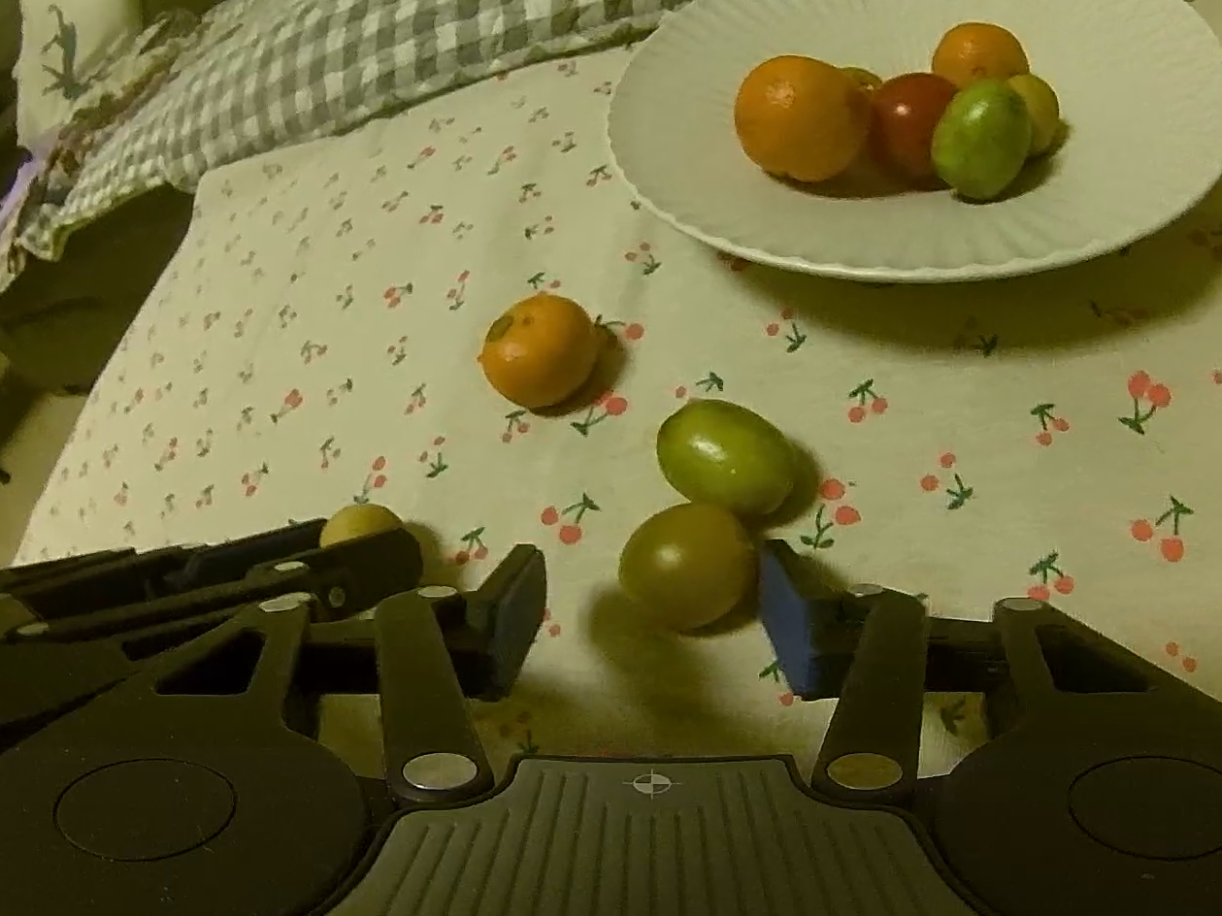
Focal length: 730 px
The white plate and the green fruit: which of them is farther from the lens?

white plate

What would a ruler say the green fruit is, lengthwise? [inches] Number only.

1.5

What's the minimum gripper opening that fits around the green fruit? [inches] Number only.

0.9

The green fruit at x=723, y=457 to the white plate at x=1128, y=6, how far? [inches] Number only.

8.7

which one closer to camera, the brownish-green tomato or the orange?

brownish-green tomato

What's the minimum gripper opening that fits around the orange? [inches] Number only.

1.3

